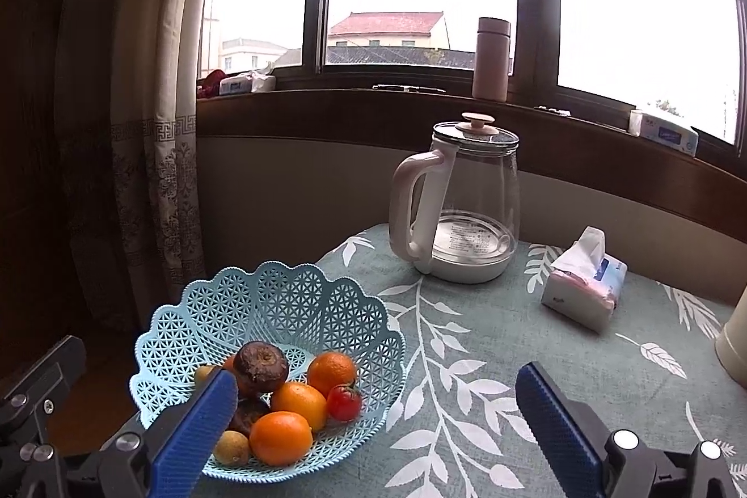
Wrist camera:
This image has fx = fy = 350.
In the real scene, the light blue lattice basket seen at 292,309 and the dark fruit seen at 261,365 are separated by 0.11 m, point to point.
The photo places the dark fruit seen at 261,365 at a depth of 0.23 m.
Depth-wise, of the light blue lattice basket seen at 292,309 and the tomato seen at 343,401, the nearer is the tomato.
